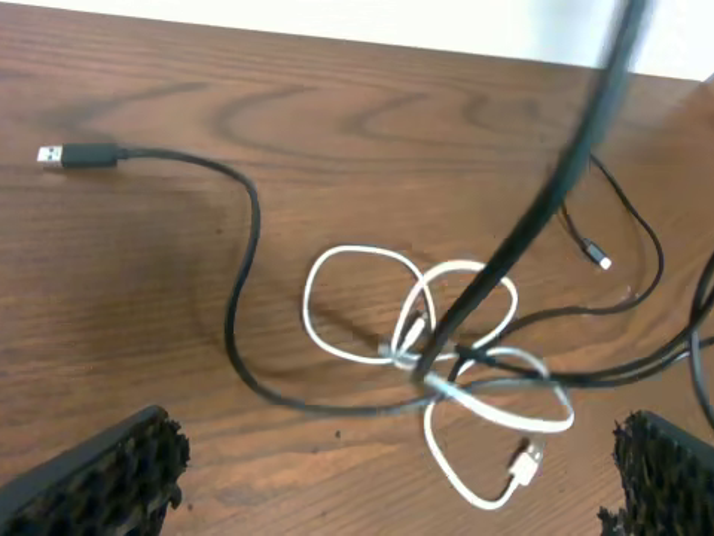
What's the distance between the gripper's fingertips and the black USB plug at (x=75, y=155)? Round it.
29 cm
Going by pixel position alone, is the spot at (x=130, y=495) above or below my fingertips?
below
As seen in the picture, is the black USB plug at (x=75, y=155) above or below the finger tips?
above
